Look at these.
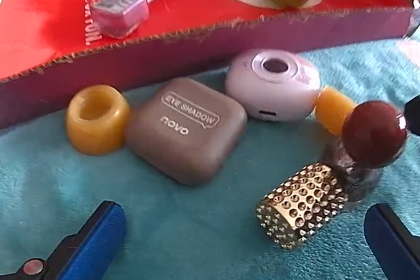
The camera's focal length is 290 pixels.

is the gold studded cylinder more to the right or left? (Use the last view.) right
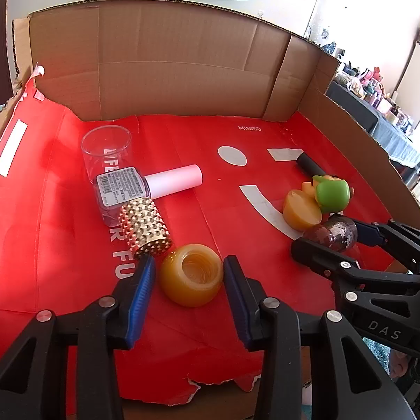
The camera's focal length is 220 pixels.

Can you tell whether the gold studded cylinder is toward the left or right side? left
